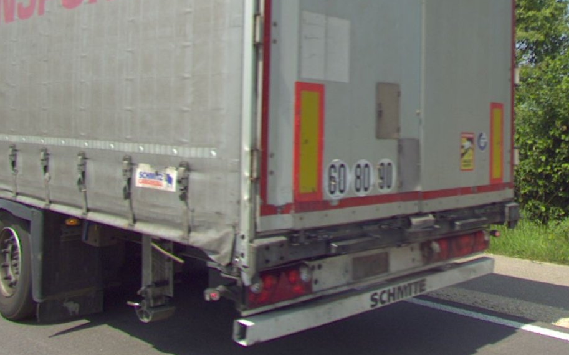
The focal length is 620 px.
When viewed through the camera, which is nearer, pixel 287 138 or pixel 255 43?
pixel 287 138

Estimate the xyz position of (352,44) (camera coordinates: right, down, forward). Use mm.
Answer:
(260, -493, 2341)

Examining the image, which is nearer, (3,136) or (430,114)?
(430,114)

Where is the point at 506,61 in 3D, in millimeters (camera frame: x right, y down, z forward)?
(696, -350, 1868)

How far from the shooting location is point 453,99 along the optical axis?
2.02 metres

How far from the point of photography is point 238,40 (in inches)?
106

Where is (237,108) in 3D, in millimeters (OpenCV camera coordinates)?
(-199, -288, 2692)

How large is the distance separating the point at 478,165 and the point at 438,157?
137 mm

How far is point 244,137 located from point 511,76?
3.96 feet

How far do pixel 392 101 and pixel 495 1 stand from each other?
19.5 inches

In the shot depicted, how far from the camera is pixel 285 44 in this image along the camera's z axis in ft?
8.31

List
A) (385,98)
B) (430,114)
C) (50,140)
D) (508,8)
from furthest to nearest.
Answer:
(50,140), (385,98), (430,114), (508,8)

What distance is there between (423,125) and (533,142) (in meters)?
0.39

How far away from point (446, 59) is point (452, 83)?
0.08 meters

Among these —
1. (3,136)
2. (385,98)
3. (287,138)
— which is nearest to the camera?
(385,98)

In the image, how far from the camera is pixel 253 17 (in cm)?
266

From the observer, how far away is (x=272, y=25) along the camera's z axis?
2567mm

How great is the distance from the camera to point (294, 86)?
2611 mm

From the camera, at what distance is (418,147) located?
2112 millimetres

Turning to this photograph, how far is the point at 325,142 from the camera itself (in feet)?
7.72

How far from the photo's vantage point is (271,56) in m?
2.56

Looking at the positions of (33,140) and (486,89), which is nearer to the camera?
(486,89)

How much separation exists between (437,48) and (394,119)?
0.29m
